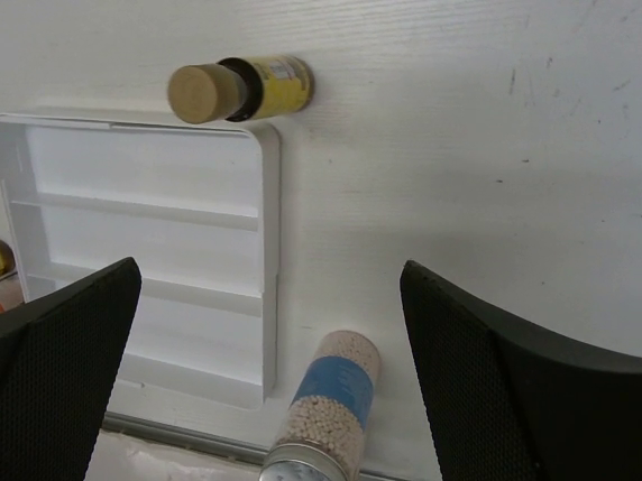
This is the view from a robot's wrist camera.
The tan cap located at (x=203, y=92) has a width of 36 mm.
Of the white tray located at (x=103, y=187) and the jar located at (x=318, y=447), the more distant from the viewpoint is the white tray.
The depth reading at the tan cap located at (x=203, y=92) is 209 mm.
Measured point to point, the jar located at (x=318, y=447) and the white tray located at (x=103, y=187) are 304 mm apart.
